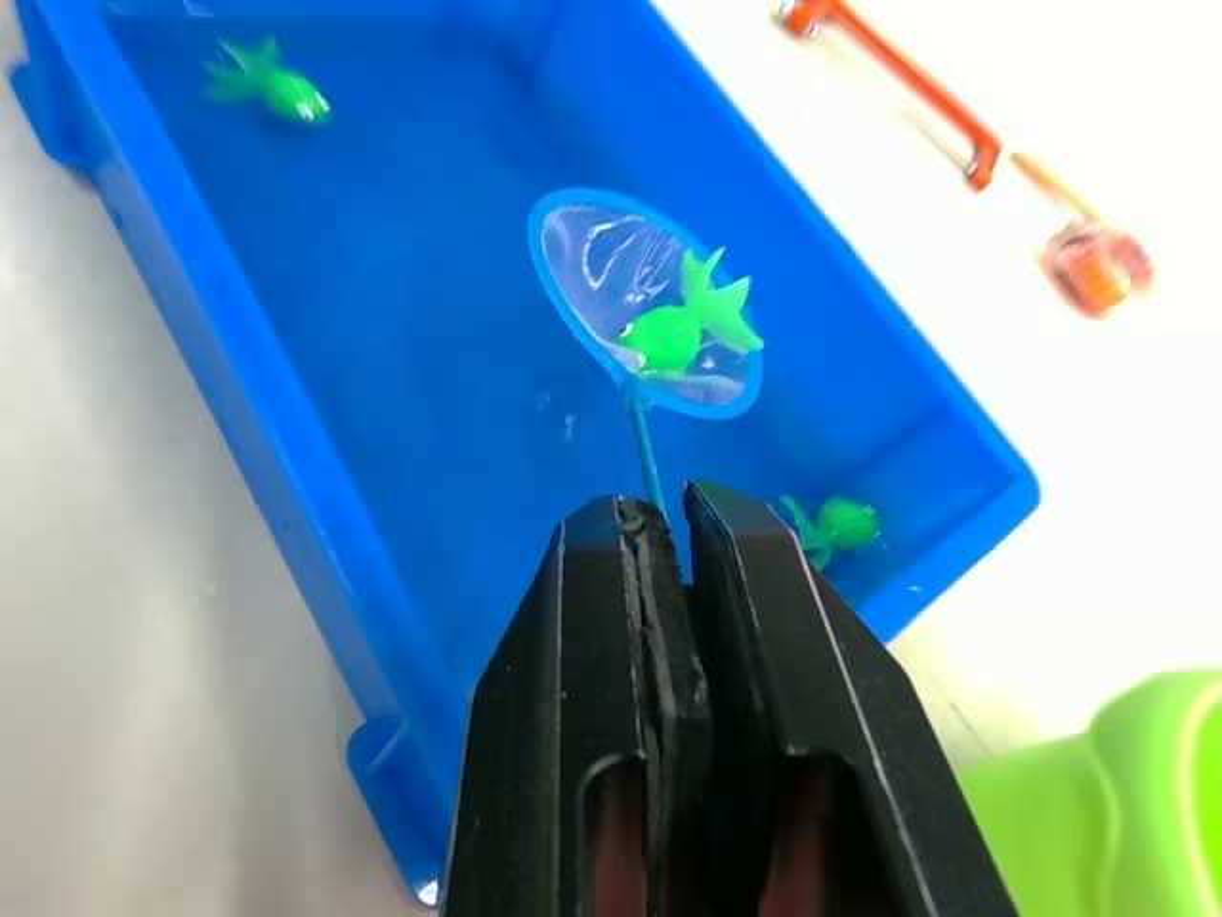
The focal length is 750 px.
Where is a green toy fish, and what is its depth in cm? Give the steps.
Position in the image: (669, 335)
Edges: (627, 327), (746, 294)
Size in pixels = sqrt((746 - 627)^2 + (327 - 294)^2) = 123 px
Real size ≈ 3.4 cm
Distance = focal length * real size / size in pixels = 750 * 3.4 / 123 = 20.7 cm
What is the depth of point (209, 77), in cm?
22.5
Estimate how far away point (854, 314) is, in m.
0.258
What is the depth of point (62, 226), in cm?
20.1
